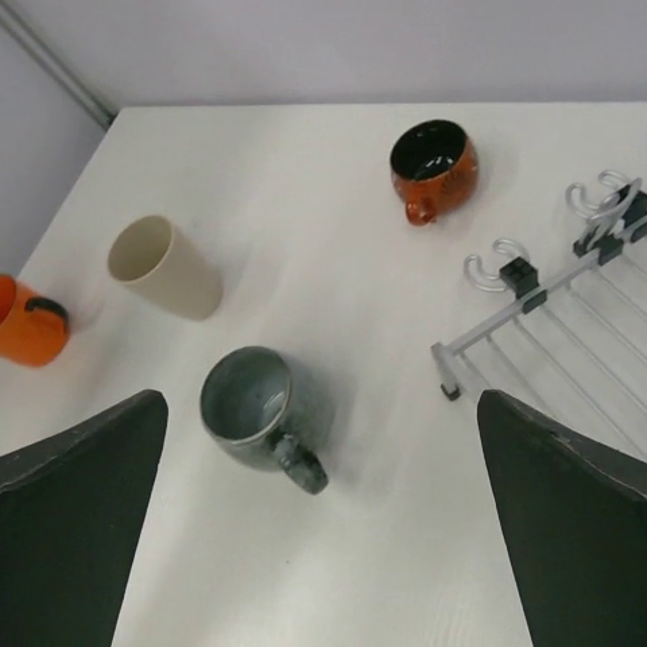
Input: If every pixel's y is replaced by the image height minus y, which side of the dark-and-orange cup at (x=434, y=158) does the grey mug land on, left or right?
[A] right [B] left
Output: B
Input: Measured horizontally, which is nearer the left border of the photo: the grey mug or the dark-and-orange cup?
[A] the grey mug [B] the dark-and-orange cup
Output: A
